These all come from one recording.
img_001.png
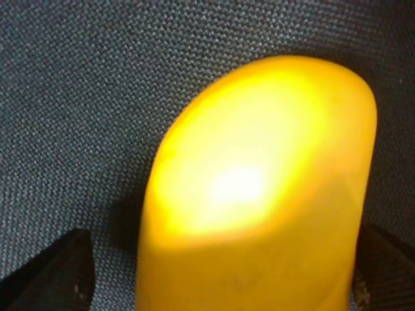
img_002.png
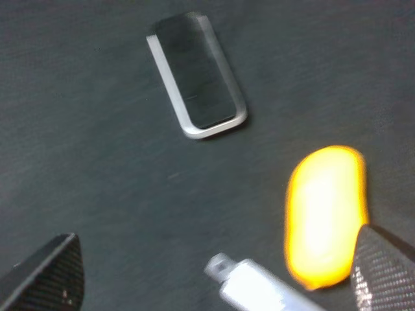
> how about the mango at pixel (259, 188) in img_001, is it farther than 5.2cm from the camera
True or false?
True.
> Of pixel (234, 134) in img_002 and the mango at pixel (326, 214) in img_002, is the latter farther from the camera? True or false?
False.
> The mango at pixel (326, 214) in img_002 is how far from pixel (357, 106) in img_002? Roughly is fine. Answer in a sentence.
The distance of pixel (357, 106) in img_002 from the mango at pixel (326, 214) in img_002 is about 13cm.
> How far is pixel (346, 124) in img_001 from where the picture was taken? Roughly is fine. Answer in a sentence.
Along the camera's viewing axis, pixel (346, 124) in img_001 is 10cm out.
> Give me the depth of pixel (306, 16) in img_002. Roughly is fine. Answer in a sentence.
Along the camera's viewing axis, pixel (306, 16) in img_002 is 42cm out.
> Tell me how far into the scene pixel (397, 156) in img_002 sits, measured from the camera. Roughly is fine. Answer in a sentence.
Measured from the camera, pixel (397, 156) in img_002 is 36cm away.
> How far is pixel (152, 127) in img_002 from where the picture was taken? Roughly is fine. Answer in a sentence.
The z-distance from the camera to pixel (152, 127) in img_002 is 40cm.
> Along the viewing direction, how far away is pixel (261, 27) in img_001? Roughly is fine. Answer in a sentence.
From the look of it, pixel (261, 27) in img_001 is 12cm from the camera.
